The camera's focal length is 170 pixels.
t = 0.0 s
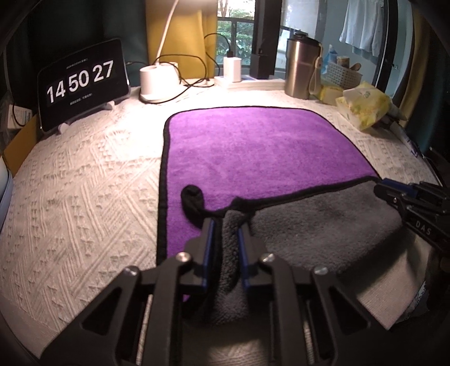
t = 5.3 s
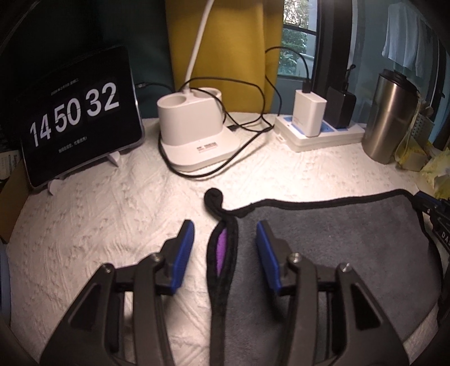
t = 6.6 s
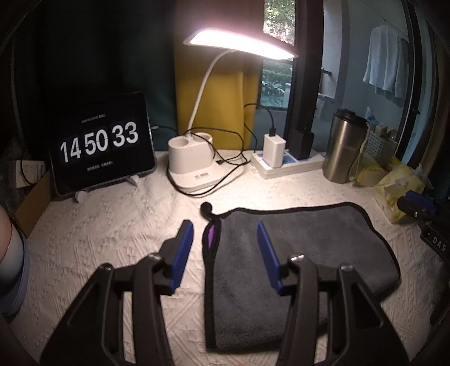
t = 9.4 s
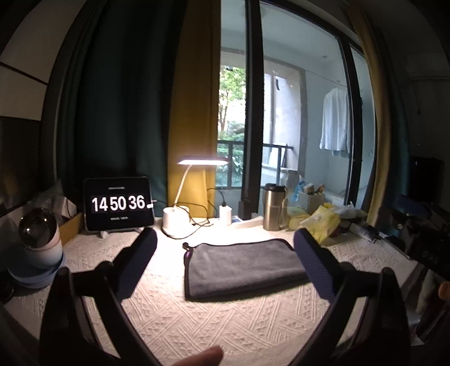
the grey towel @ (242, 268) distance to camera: 37 cm
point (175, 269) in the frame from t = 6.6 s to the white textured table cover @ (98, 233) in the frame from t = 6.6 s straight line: 23 cm
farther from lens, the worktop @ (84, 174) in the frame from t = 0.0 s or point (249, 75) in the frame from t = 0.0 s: point (249, 75) in the frame from t = 0.0 s
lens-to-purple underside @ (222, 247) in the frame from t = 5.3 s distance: 14 cm
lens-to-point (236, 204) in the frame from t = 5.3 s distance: 17 cm
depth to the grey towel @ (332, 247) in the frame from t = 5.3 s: 13 cm
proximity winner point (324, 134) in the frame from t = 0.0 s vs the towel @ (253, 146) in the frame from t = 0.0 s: the towel @ (253, 146) in the frame from t = 0.0 s
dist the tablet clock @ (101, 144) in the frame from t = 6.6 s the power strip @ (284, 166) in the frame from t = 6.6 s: 39 cm
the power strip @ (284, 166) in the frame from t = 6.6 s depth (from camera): 35 cm
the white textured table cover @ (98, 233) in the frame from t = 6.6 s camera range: 22 cm
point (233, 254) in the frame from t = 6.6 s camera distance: 20 cm
